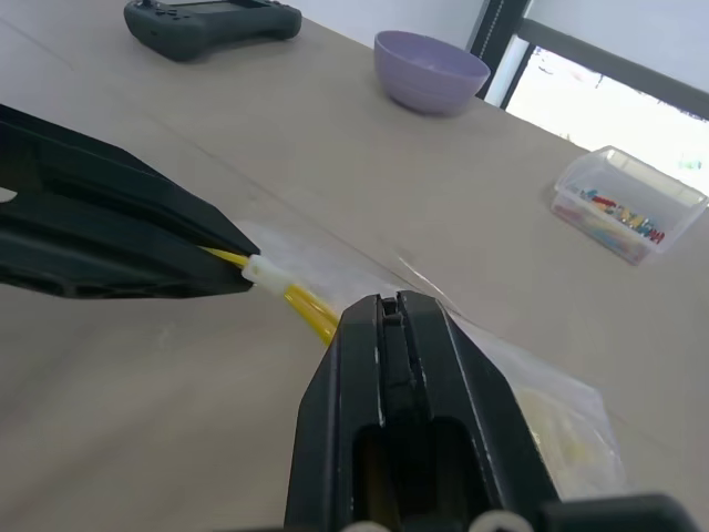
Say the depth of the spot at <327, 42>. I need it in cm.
~57.0 cm
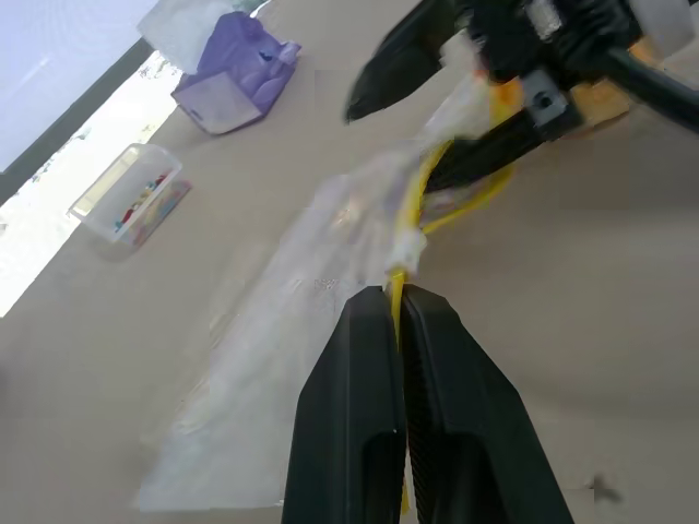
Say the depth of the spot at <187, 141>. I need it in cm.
~49.4 cm
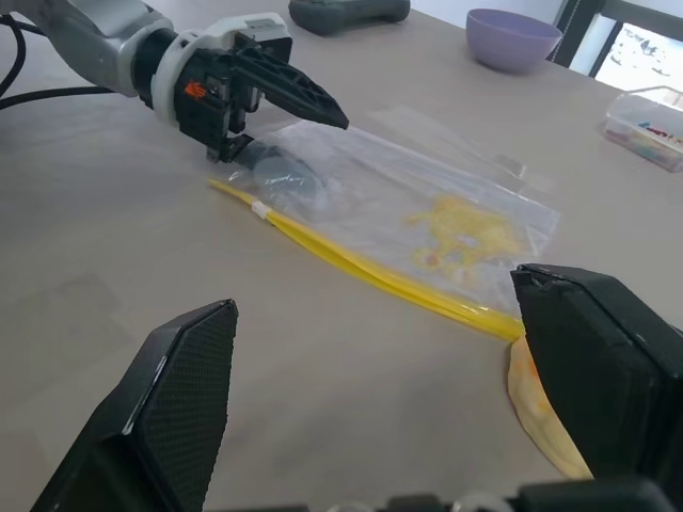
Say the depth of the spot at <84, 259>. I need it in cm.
~21.9 cm
